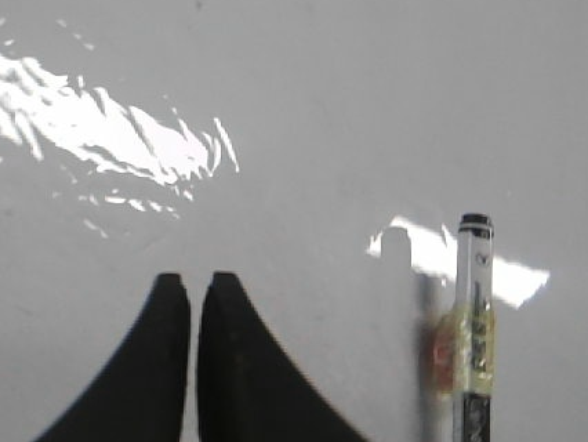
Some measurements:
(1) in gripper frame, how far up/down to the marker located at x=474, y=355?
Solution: 127 mm down
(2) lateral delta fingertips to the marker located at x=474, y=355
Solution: 123 mm right
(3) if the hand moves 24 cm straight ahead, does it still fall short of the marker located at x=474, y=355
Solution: no
